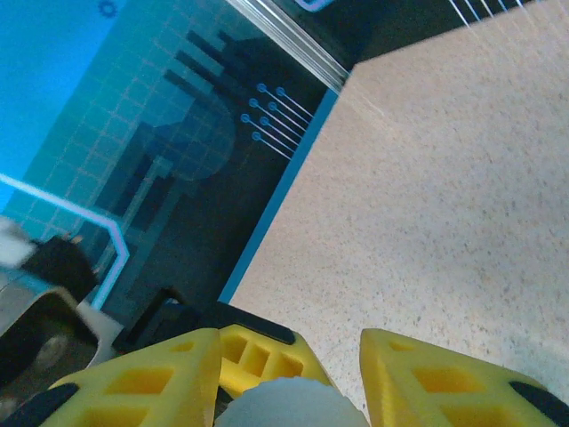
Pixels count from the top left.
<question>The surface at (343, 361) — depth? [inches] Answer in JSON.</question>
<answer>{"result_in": 15.7}</answer>
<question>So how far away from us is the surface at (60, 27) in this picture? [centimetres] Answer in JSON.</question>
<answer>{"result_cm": 55.8}</answer>
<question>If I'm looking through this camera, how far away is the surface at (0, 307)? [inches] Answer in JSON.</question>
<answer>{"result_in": 3.3}</answer>
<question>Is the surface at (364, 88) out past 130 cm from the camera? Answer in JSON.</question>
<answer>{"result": false}</answer>
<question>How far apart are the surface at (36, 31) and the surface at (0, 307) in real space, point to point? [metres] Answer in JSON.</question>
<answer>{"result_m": 0.646}</answer>
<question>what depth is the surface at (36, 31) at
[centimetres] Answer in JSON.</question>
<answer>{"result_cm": 54.5}</answer>
